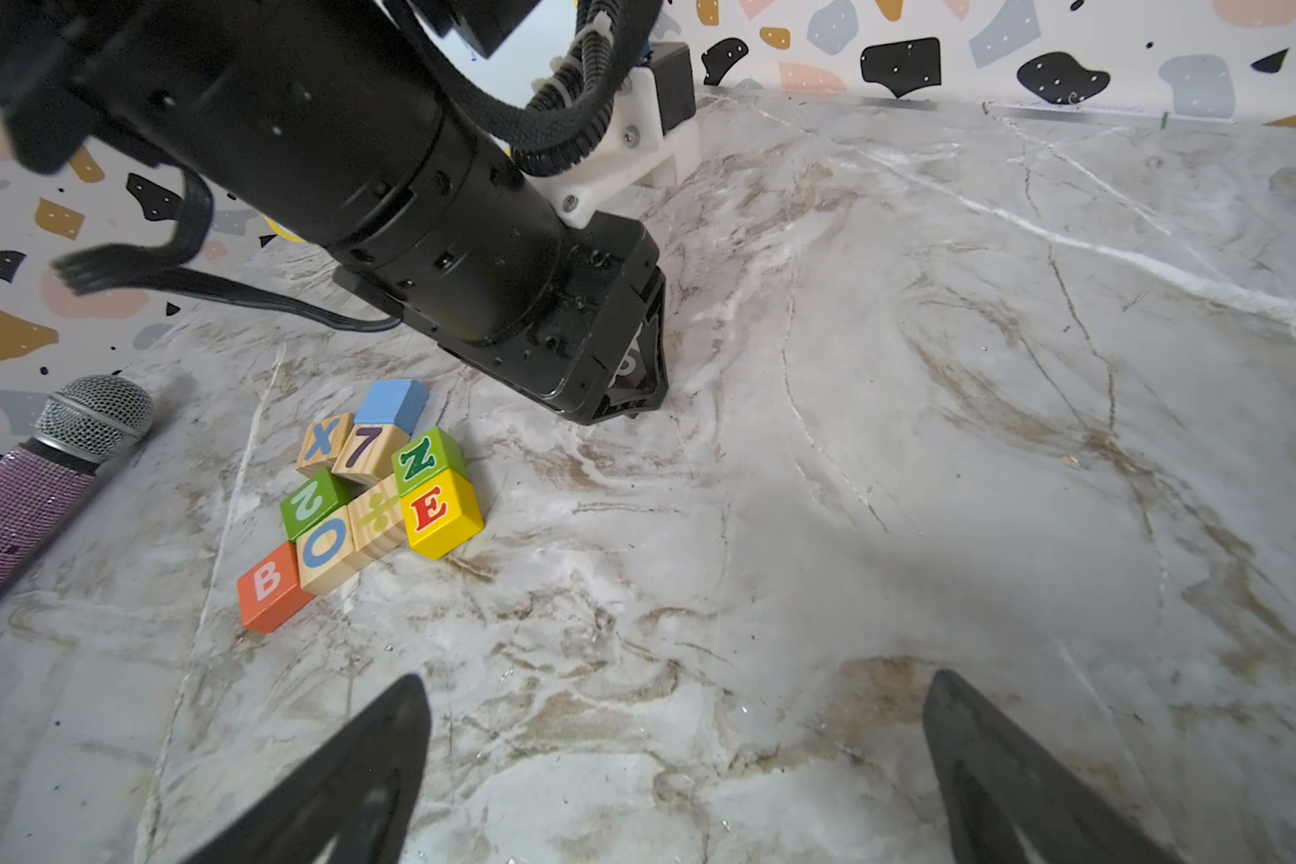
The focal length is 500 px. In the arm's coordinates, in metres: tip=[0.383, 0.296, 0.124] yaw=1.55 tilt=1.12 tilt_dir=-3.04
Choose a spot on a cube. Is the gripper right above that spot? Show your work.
Cube: pixel (397, 398)
Spot straight below the gripper: (752, 751)
Error right in the picture ≈ -0.192 m
Error up in the picture ≈ 0.165 m
Picture right, in the arm's axes = (cos(yaw), sin(yaw)) = (cos(1.55), sin(1.55)) = (0.021, 1.000)
Picture up, in the arm's axes = (-sin(yaw), cos(yaw)) = (-1.000, 0.021)
Move = error right × picture right + error up × picture up = -0.192 × (0.021, 1.000) + 0.165 × (-1.000, 0.021) = (-0.169, -0.189) m
New position = tip + move = (0.383, 0.296) + (-0.169, -0.189) = (0.214, 0.107) m
Distance to move = √((-0.169)² + (-0.189)²) = 0.254 m
Lined up (within 0.02 m)? 0.254 ≥ 0.02, so no
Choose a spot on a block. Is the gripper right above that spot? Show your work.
Block: pixel (272, 594)
Spot straight below the gripper: (752, 751)
Error right in the picture ≈ -0.227 m
Error up in the picture ≈ 0.062 m
Picture right, in the arm's axes = (cos(yaw), sin(yaw)) = (cos(1.55), sin(1.55)) = (0.021, 1.000)
Picture up, in the arm's axes = (-sin(yaw), cos(yaw)) = (-1.000, 0.021)
Move = error right × picture right + error up × picture up = -0.227 × (0.021, 1.000) + 0.062 × (-1.000, 0.021) = (-0.067, -0.226) m
New position = tip + move = (0.383, 0.296) + (-0.067, -0.226) = (0.316, 0.070) m
Distance to move = √((-0.067)² + (-0.226)²) = 0.236 m
Lined up (within 0.02 m)? 0.236 ≥ 0.02, so no
